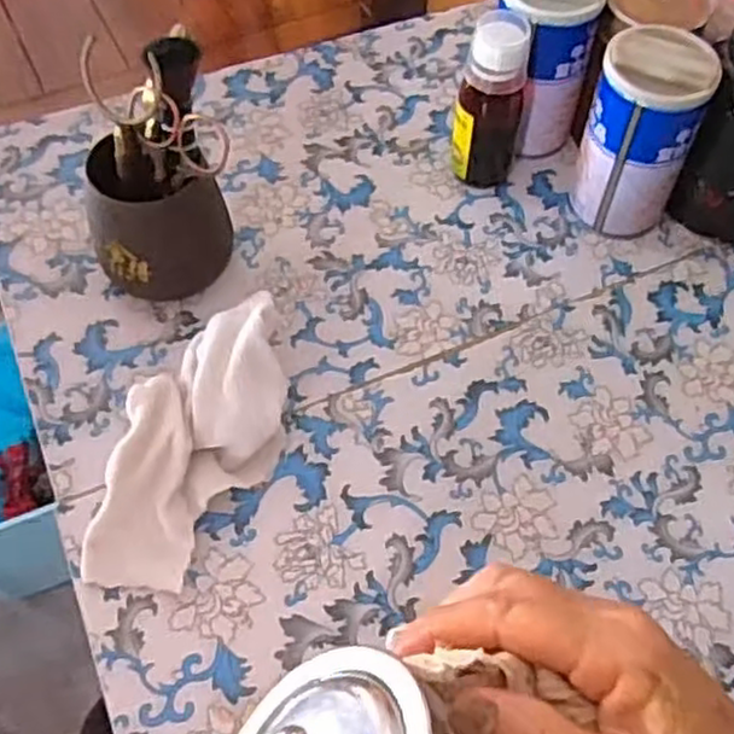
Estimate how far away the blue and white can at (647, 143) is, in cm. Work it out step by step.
Opposite edges: (673, 27), (612, 237)
Actual size ≈ 13.7 cm
Apparent size = √((673 − 612)² + (237 − 27)²) = 219 px
Focal length ≈ 850 px
Depth = focal length × actual size / apparent size = 850 × 13.7 / 219 = 53.2 cm
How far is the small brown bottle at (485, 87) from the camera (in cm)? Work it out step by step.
Opposite edges: (506, 9), (474, 187)
Actual size ≈ 11.6 cm
Apparent size = √((506 − 474)² + (187 − 9)²) = 181 px
Depth = focal length × actual size / apparent size = 850 × 11.6 / 181 = 54.5 cm
